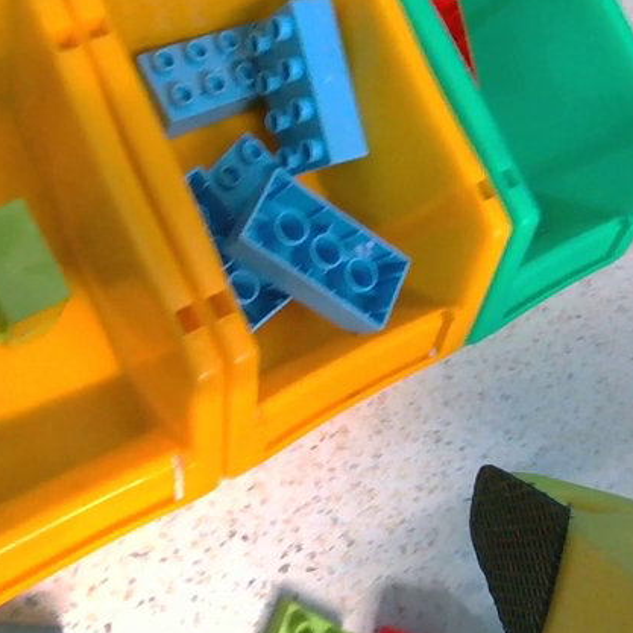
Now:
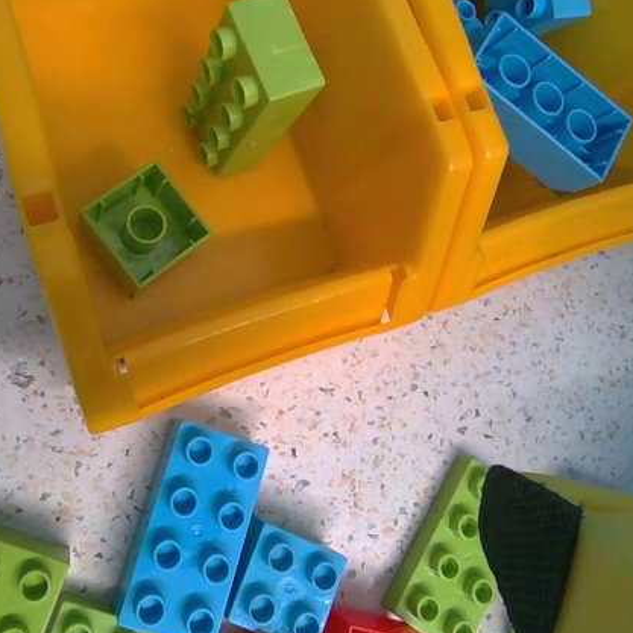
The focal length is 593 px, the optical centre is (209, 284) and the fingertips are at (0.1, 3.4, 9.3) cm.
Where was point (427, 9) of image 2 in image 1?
[170, 215]
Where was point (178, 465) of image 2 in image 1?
out of view
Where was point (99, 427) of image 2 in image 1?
out of view
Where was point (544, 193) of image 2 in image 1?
[338, 331]
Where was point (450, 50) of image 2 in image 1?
[195, 255]
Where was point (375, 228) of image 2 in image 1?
[162, 405]
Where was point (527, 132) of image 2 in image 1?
[306, 290]
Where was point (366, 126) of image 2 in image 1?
[136, 314]
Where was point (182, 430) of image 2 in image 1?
out of view
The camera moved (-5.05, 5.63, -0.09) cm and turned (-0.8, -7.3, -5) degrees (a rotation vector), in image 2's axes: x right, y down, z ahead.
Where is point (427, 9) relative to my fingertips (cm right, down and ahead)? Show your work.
Match in image 1: (170, 215)
Lens distortion: small
With the camera's turn undone = (170, 215) rotated by (0.8, 7.3, 5) degrees = (252, 207)
Parallax in y = 207 - 9 = 198 px
Pixels from centre = 207 - 284 = -77 px
Depth = (focal length · move down - pixels from centre · move ahead) / parallax = (593 · 5.63 - (-77) · (-0.09)) / 198 = (3338.59 - 6.93) / 198 = 3331.66 / 198 = 16.8 cm
Right of the camera = (x - centre x) · depth / focal length = (427 - 209) · 16.8 / 593 = 6.2 cm
Down from the camera = (y - centre y) · depth / focal length = (9 - 284) · 16.8 / 593 = -7.8 cm
Offset = (right, down, depth) - fingertips = (6.2, -7.8, 16.8) - (0.1, 3.4, 9.3) = (6.1, -11.2, 7.5) cm
Between the fingers? no
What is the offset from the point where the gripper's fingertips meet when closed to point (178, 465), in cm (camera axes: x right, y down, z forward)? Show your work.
Match in image 1: out of view, so can't triangulate
Depth ≈ 18.7 cm
Right of the camera = (x - centre x) · depth / focal length = (178 - 209) · 18.7 / 593 = -1.0 cm
Down from the camera = (y - centre y) · depth / focal length = (465 - 284) · 18.7 / 593 = 5.7 cm
Offset = (right, down, depth) - fingertips = (-1.0, 5.7, 18.7) - (0.1, 3.4, 9.3) = (-1.1, 2.3, 9.4) cm
Between the fingers? no
